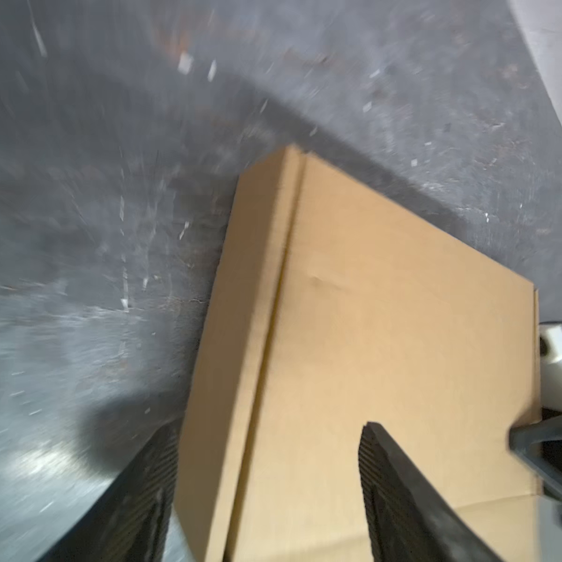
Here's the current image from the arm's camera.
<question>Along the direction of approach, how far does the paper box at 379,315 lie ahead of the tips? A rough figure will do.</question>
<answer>About 0.07m.</answer>
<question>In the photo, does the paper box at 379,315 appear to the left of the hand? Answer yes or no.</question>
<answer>no</answer>
